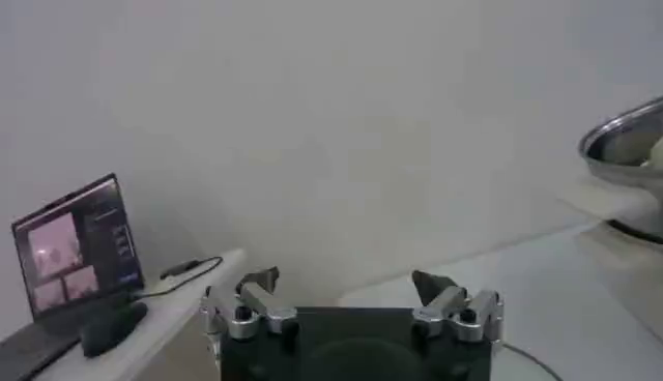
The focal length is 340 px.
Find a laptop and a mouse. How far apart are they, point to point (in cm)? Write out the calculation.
Laptop: pixel (75, 241), depth ≈ 75.5 cm
Mouse: pixel (105, 332), depth ≈ 47.4 cm
Gap in the image plane ≈ 26.7 cm
Depth gap = 75.5 - 47.4 = 28.1 cm
Straight-line distance = sqrt(gap in the image plane^2 + depth gap^2) = sqrt(26.7^2 + 28.1^2) = 38.8 cm
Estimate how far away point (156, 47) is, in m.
0.715
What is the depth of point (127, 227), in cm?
71.1
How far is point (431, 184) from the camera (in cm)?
68.2
